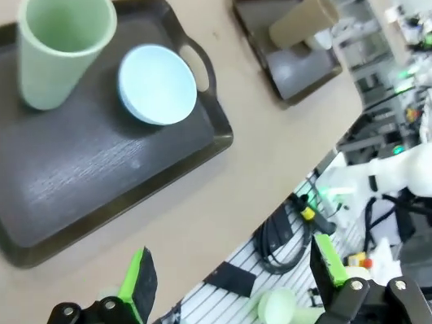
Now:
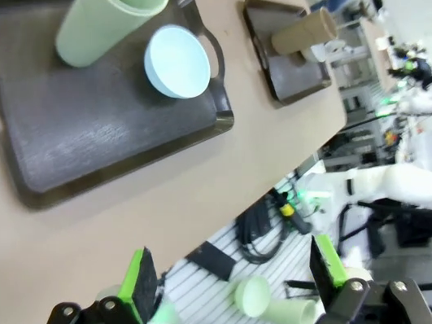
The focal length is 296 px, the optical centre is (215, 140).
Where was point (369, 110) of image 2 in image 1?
[388, 87]
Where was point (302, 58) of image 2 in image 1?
[306, 48]
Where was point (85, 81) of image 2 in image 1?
[58, 123]
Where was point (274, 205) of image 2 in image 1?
[294, 210]
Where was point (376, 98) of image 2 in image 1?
[393, 74]
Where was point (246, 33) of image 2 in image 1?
[240, 32]
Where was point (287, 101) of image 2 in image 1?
[294, 99]
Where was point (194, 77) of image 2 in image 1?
[178, 98]
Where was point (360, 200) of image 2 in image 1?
[384, 193]
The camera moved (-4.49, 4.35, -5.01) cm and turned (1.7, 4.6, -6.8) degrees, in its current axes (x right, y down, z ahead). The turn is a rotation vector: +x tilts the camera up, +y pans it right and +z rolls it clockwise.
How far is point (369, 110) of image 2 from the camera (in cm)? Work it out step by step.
Match in image 1: (388, 87)
Lens distortion: too large to triangulate
Estimated depth ≈ 213.3 cm
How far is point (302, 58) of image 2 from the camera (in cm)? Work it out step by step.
Match in image 1: (306, 48)
Lens distortion: too large to triangulate
Estimated depth ≈ 86.6 cm
